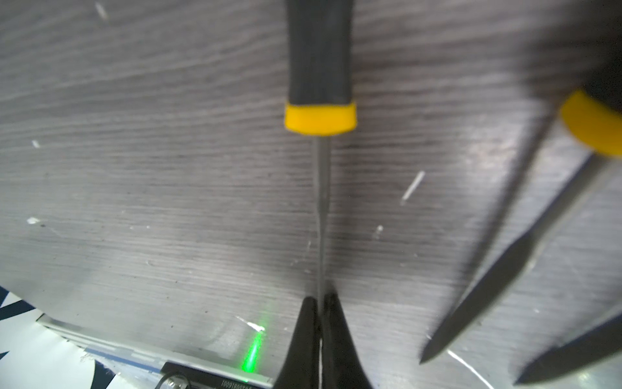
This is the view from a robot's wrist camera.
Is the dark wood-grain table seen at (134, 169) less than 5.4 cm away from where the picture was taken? No
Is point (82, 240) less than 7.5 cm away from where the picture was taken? No
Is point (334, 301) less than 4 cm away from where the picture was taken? No
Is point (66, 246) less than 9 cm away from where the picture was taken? No
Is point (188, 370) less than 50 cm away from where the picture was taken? Yes
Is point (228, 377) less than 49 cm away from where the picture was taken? Yes
